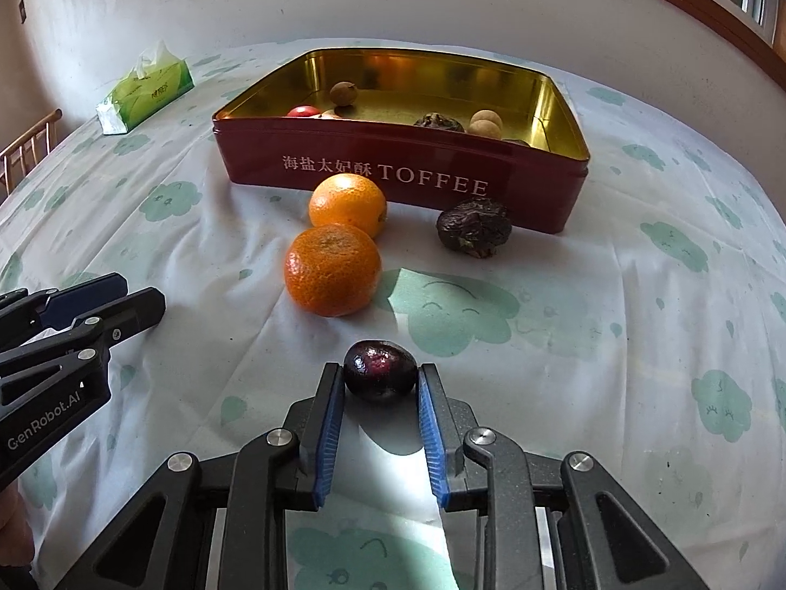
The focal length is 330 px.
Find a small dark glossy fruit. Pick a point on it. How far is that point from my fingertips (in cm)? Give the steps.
Where the fingertips would meet: at (382, 380), depth ≈ 12.9 cm
Small dark glossy fruit: at (379, 369), depth ≈ 11.1 cm
Ahead = object depth - fingertip depth = 11.1 - 12.9 = -1.8 cm
Right of the fingertips ≈ -0.1 cm
Down from the fingertips ≈ -0.9 cm
Distance = sqrt(ahead^2 + right^2 + down^2) = sqrt((-1.8)^2 + (-0.1)^2 + (-0.9)^2) = 2.0 cm
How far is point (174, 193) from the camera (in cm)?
21.7
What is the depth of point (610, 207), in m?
0.195
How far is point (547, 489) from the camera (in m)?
0.062
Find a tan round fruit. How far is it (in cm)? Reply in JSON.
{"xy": [487, 129], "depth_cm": 21.2}
